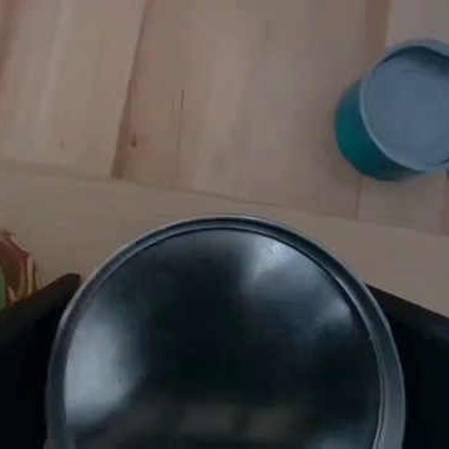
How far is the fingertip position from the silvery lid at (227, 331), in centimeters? 3cm.
